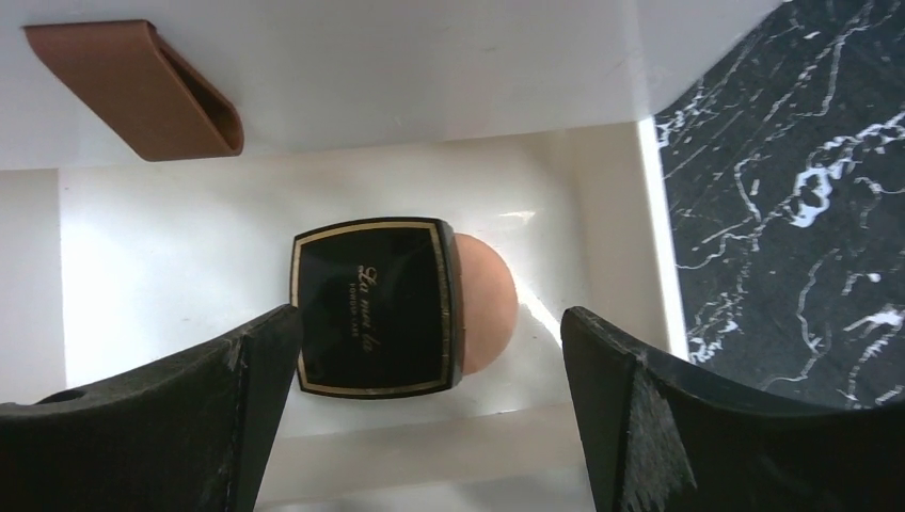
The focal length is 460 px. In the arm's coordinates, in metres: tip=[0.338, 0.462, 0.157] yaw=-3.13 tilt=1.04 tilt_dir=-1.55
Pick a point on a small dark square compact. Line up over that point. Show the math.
Small dark square compact: pixel (375, 288)
Going straight down, the gripper lands at: (432, 317)
Error right in the image ~ -0.021 m
Error up in the image ~ 0.010 m
Image right, in the arm's axes = (cos(yaw), sin(yaw)) = (cos(-3.13), sin(-3.13)) = (-1.000, -0.012)
Image up, in the arm's axes = (-sin(yaw), cos(yaw)) = (0.012, -1.000)
Move = error right * image right + error up * image up = -0.021 * (-1.000, -0.012) + 0.010 * (0.012, -1.000) = (0.021, -0.010) m
New position = tip + move = (0.338, 0.462) + (0.021, -0.010) = (0.359, 0.452) m
Length of the move = sqrt(0.021**2 + (-0.010)**2) = 0.023 m
Already lined up (within 0.02 m)? 0.023 >= 0.02, so no
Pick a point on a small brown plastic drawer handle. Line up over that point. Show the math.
Small brown plastic drawer handle: pixel (111, 59)
Going straight down, the gripper lands at: (432, 317)
Error right in the image ~ -0.049 m
Error up in the image ~ 0.040 m
Image right, in the arm's axes = (cos(yaw), sin(yaw)) = (cos(-3.13), sin(-3.13)) = (-1.000, -0.012)
Image up, in the arm's axes = (-sin(yaw), cos(yaw)) = (0.012, -1.000)
Move = error right * image right + error up * image up = -0.049 * (-1.000, -0.012) + 0.040 * (0.012, -1.000) = (0.049, -0.039) m
New position = tip + move = (0.338, 0.462) + (0.049, -0.039) = (0.387, 0.423) m
Length of the move = sqrt(0.049**2 + (-0.039)**2) = 0.063 m
Already lined up (within 0.02 m)? 0.063 >= 0.02, so no
